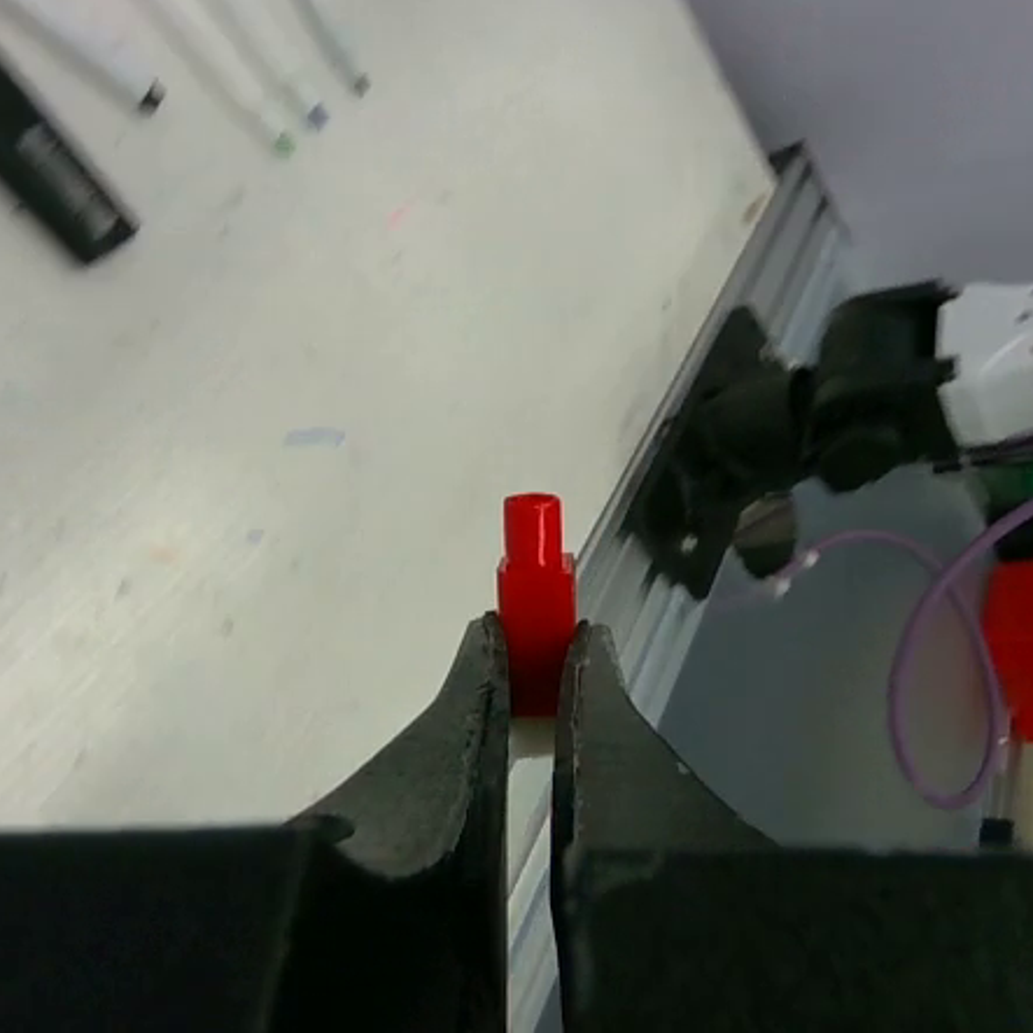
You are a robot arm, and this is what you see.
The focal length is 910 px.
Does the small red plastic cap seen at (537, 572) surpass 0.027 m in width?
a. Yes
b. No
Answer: b.
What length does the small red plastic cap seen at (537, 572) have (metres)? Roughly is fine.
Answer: 0.03 m
